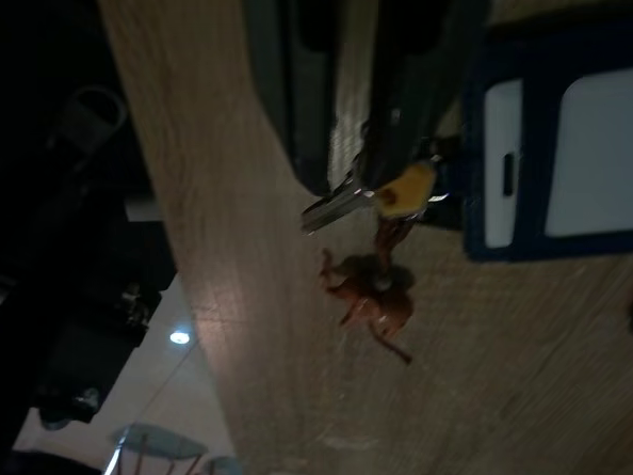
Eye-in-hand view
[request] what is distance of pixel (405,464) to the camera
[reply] 313 millimetres
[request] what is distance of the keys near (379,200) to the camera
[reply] 130 millimetres
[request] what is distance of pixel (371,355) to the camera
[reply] 210 millimetres
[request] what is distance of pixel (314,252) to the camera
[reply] 162 millimetres
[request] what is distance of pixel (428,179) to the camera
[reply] 123 millimetres
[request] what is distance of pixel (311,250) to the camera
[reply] 162 millimetres
